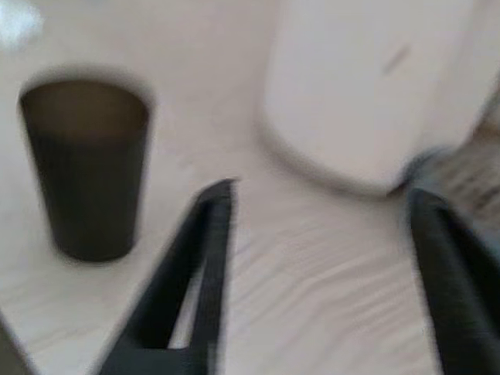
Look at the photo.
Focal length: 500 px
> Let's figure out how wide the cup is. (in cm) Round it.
approx. 7 centimeters
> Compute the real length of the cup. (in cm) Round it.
approx. 13 centimeters
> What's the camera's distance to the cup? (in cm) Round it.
approx. 31 centimeters
